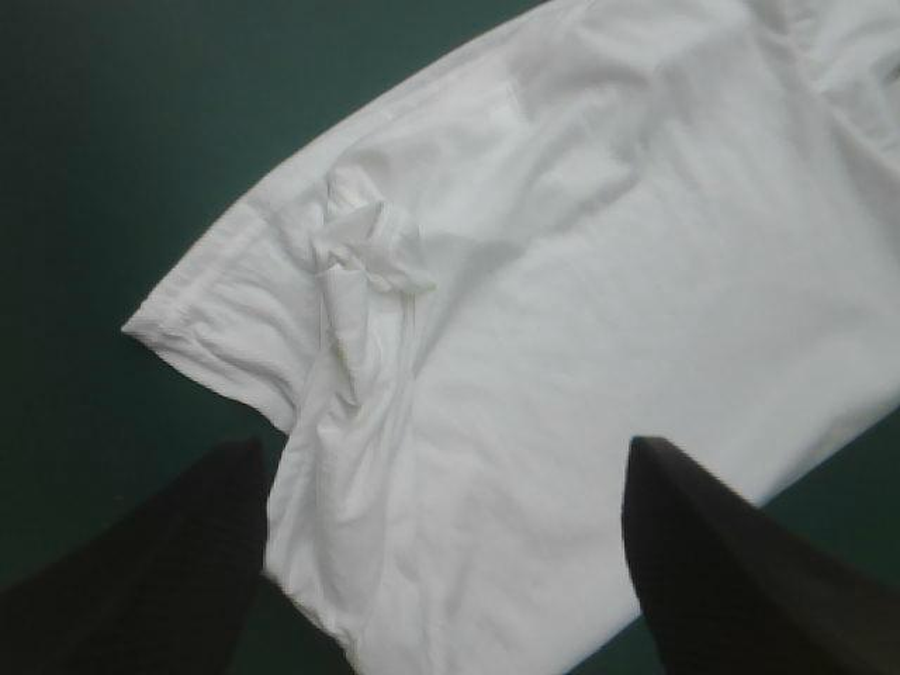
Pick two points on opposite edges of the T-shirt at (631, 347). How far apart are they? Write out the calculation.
Physical size: about 29.2 cm
Edges: (412, 78), (756, 501)
Size in pixels = sqrt((756 - 412)^2 + (501 - 78)^2) = 545 px
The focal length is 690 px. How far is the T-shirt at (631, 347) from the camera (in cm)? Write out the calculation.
Depth = focal length * physical size / size in pixels = 690 * 29.2 / 545 = 37.0 cm
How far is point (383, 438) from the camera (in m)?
0.334
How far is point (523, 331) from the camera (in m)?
0.369
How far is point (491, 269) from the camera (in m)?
0.368
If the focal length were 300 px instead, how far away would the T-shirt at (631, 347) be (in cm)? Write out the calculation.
Depth = focal length * physical size / size in pixels = 300 * 29.2 / 545 = 16.1 cm
